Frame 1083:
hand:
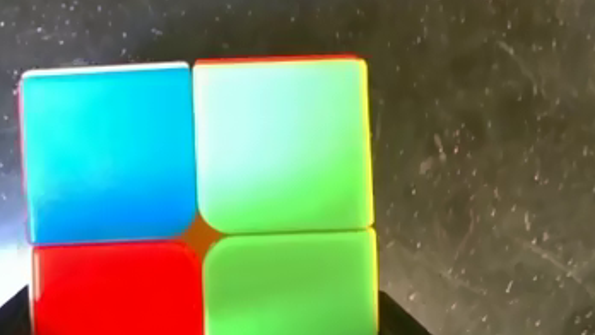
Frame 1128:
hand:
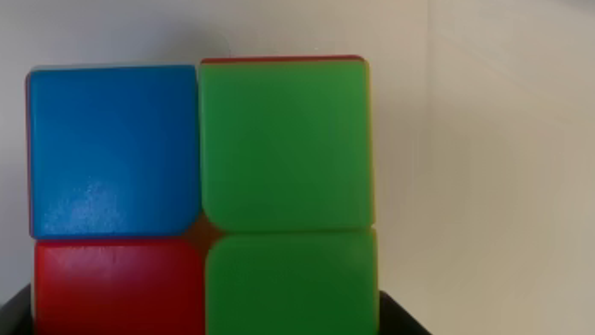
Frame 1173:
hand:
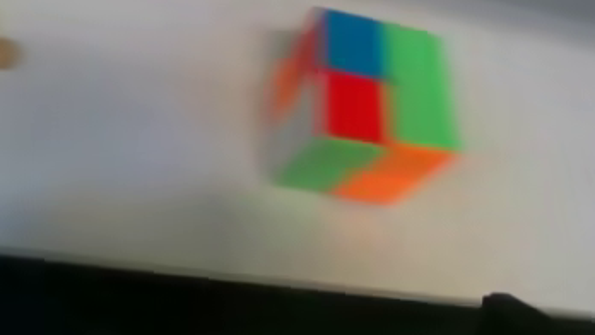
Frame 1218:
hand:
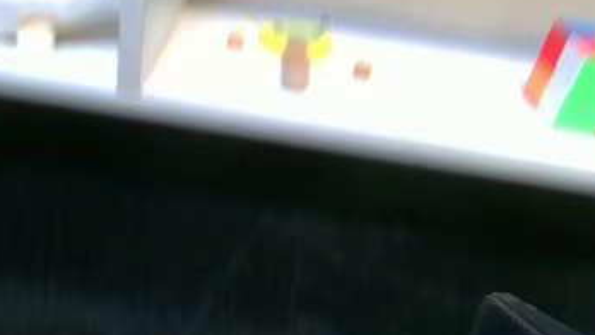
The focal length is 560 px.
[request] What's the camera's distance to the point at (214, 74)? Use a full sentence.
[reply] Along the camera's viewing axis, the point at (214, 74) is 12.8 inches out.
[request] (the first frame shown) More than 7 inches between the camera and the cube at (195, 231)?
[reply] no
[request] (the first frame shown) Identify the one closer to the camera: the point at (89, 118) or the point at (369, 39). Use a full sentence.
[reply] Of the point at (89, 118) and the point at (369, 39), the shallower in depth is the point at (89, 118).
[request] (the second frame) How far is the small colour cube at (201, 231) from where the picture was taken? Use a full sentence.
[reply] By my estimate, the small colour cube at (201, 231) is 3.0 inches from the camera.
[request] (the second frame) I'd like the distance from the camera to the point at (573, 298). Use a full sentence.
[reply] From the lens, the point at (573, 298) is about 8.4 inches away.
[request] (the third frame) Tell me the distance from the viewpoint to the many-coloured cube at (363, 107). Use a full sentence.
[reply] The many-coloured cube at (363, 107) appears at a camera distance of 7.5 inches.
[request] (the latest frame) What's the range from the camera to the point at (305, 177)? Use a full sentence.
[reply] The distance from the camera to the point at (305, 177) is 16.3 inches.
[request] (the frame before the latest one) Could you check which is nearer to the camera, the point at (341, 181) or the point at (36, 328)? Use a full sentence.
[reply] Comparing how far the point at (341, 181) and the point at (36, 328) are from the camera, the nearer is the point at (36, 328).
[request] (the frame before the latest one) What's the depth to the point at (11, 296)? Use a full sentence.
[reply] The depth of the point at (11, 296) is 6.8 inches.
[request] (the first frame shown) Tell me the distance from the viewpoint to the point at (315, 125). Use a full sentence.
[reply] The point at (315, 125) has a depth from the camera of 3.2 inches.
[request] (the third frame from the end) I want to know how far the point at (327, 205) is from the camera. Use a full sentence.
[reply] From where the picture was taken, the point at (327, 205) is about 3.1 inches away.
